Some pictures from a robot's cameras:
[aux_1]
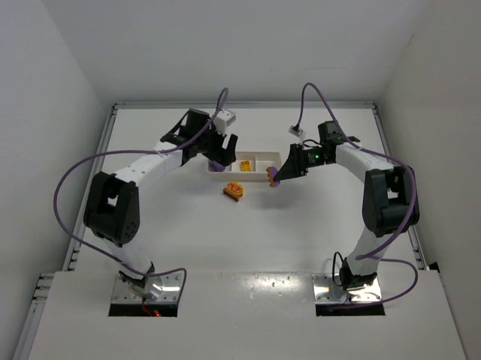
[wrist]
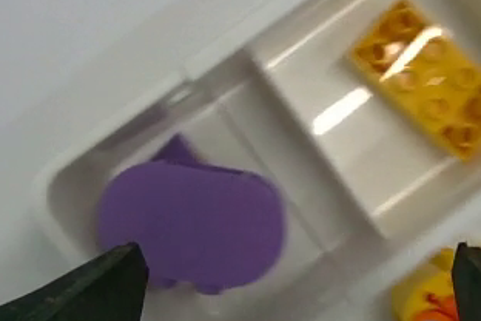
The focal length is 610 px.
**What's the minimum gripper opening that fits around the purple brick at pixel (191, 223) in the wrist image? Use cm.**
Approx. 6.0 cm.

